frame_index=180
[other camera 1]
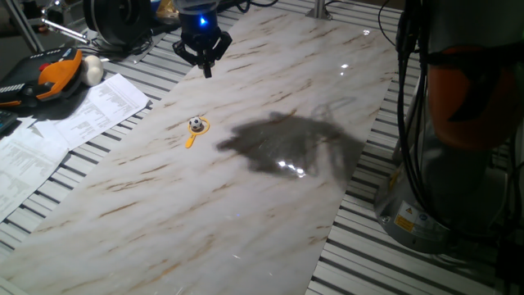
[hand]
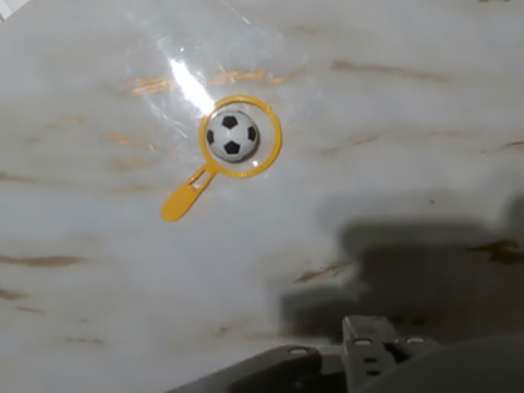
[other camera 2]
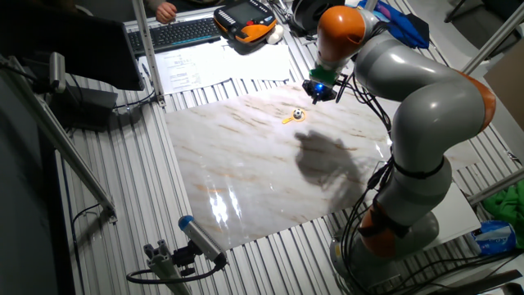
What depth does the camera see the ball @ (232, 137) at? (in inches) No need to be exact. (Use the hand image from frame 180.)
It's 16 inches away.

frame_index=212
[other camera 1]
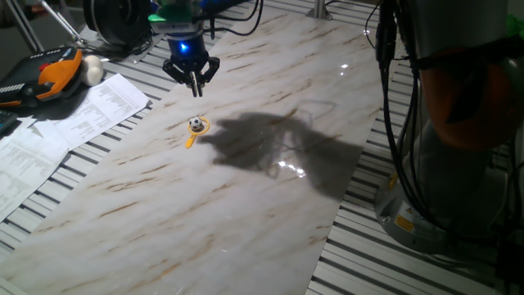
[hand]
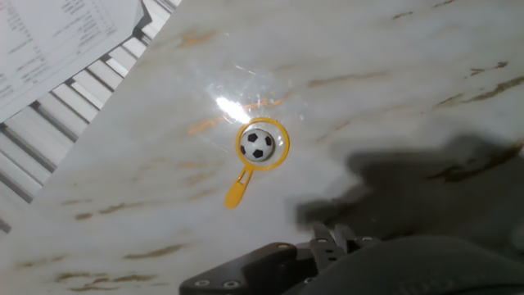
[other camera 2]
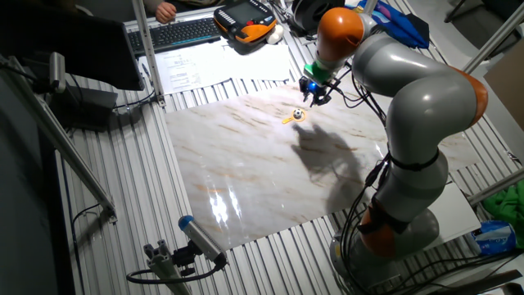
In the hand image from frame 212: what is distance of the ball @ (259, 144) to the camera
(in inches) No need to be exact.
Depth: 15 inches.

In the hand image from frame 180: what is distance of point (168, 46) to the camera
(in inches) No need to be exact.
Close to 17 inches.

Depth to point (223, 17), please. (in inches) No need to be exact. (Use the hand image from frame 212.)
Roughly 16 inches.

